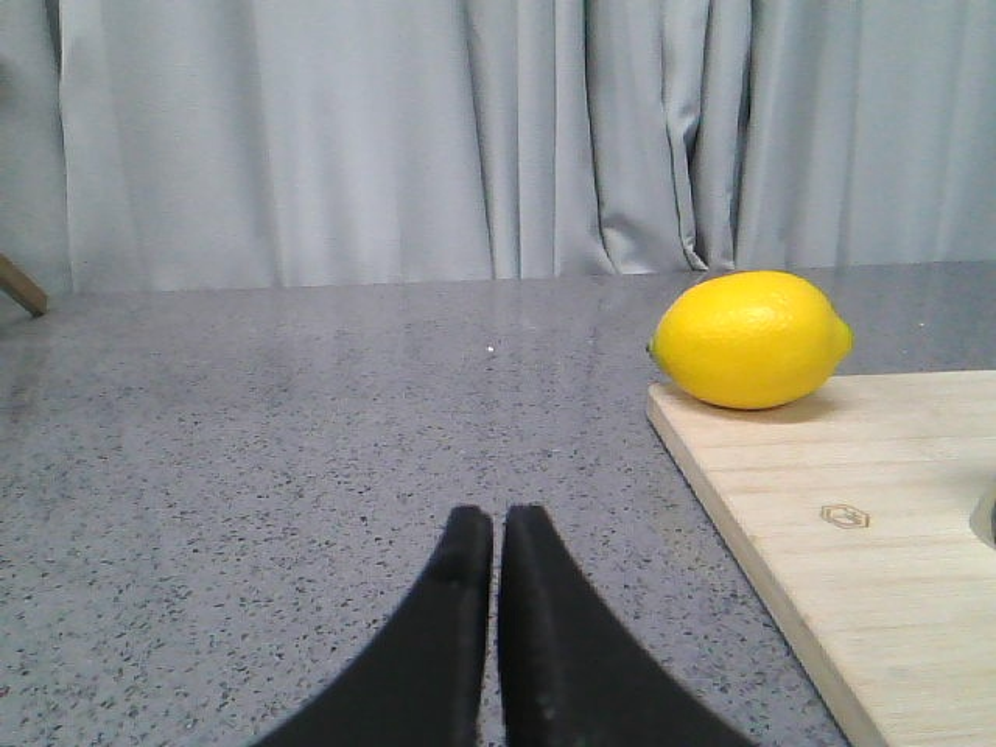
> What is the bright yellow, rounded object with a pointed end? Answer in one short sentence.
It is a lemon.
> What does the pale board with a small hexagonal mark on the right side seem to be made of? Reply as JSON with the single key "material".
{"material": "wood"}
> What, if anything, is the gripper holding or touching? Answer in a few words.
Nothing at all.
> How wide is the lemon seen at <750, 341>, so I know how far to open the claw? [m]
0.075 metres
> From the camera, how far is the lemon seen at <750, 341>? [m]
0.345 metres
